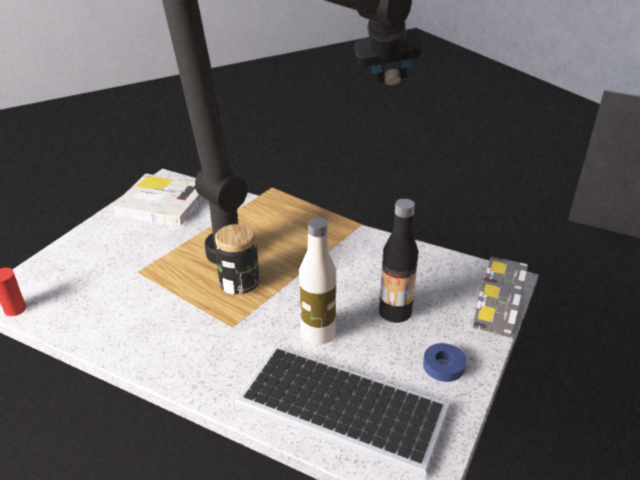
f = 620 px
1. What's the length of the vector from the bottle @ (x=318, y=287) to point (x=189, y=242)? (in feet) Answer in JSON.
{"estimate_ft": 1.4}
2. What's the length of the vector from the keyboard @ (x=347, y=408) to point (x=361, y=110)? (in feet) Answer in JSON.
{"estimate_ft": 8.8}
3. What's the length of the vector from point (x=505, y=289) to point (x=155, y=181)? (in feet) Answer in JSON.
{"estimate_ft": 2.8}
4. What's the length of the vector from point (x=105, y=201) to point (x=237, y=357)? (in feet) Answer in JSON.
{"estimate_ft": 6.0}
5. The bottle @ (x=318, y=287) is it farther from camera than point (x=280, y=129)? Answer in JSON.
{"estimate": false}
